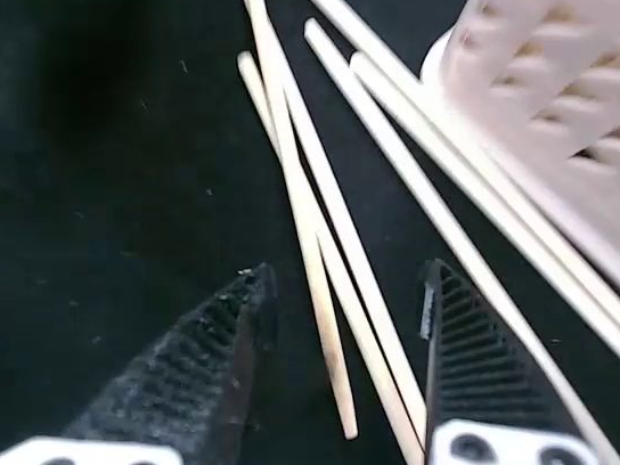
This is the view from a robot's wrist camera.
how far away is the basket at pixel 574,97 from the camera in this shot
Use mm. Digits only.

130

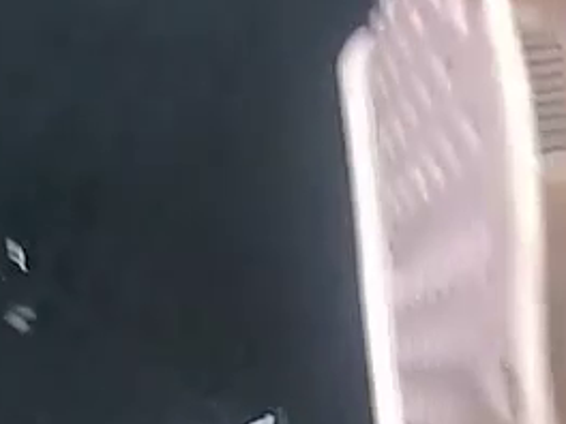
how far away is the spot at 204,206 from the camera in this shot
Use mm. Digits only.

290

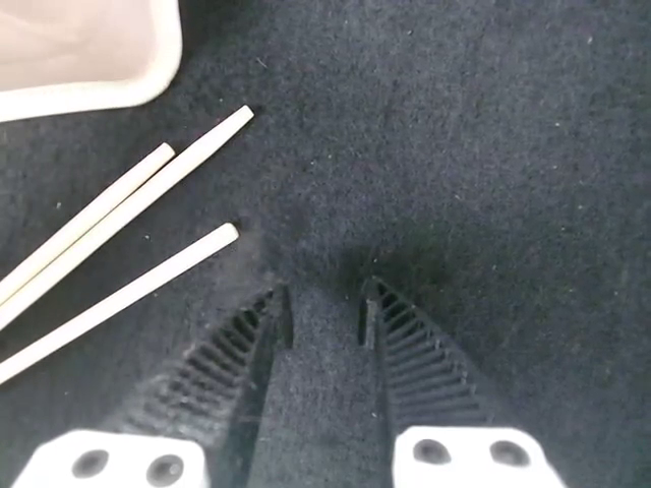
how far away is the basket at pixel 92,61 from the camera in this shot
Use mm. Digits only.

145

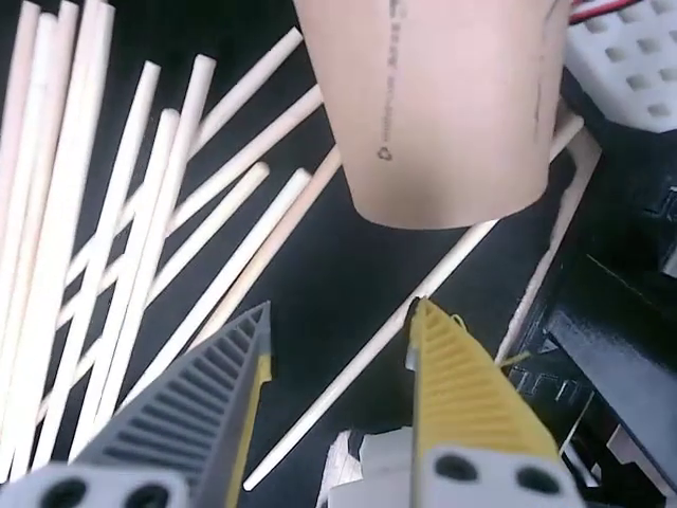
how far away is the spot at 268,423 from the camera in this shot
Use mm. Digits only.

206

